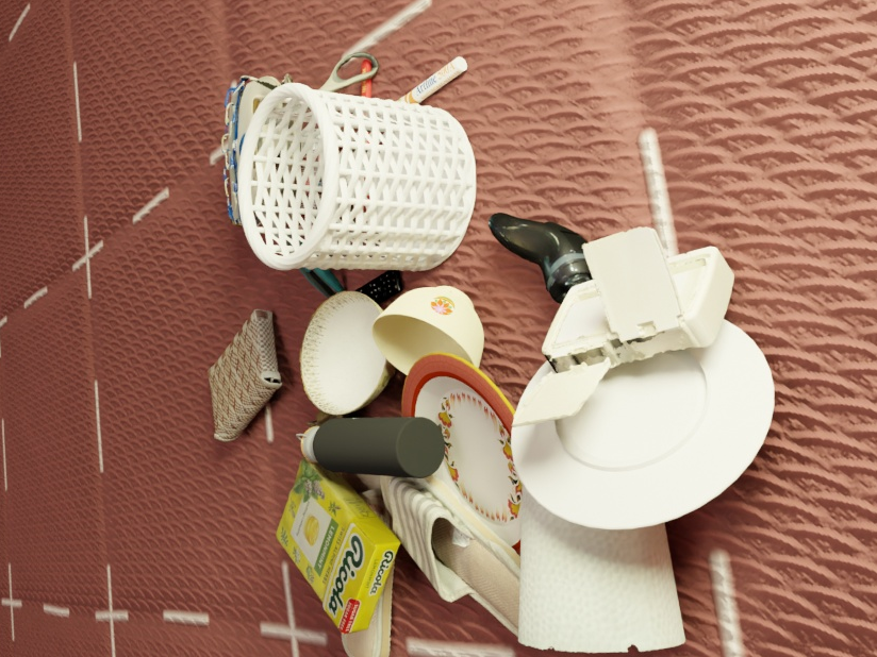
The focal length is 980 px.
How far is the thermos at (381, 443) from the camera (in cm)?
106.8
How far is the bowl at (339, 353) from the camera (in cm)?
113.1
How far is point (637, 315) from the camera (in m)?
0.696
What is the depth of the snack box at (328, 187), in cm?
120.1
